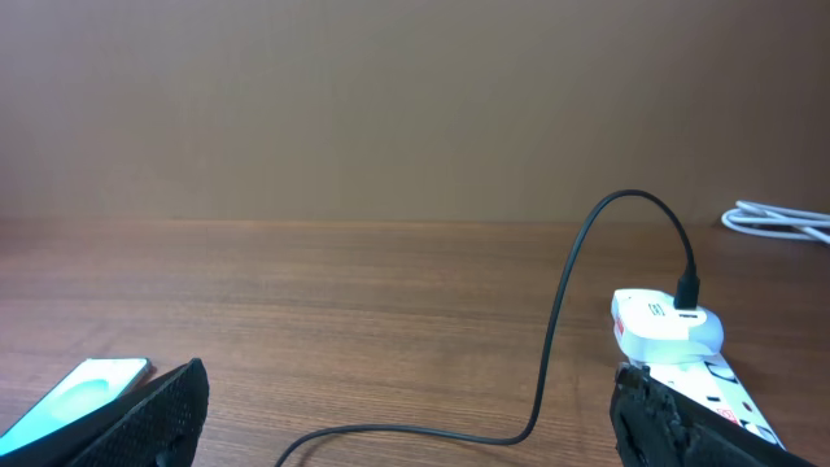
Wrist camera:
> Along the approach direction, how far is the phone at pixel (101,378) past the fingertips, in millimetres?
204 millimetres
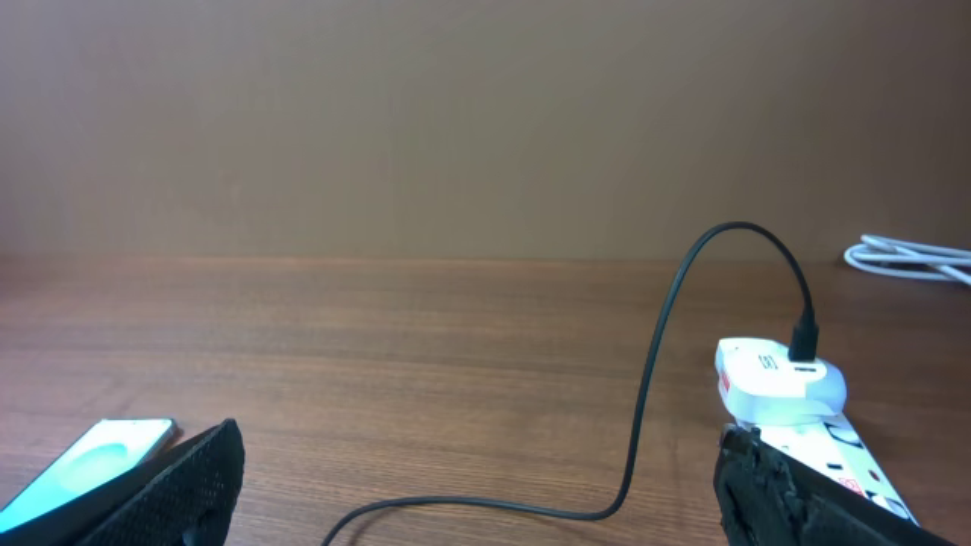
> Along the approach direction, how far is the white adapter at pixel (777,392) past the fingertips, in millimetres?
175 millimetres
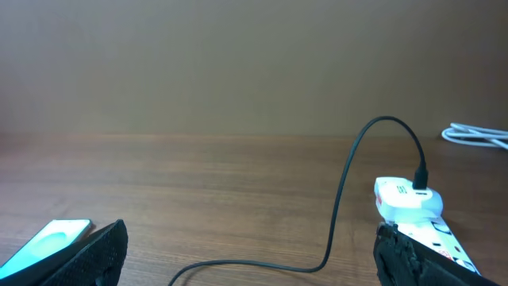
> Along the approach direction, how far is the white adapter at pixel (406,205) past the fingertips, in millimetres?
175 millimetres
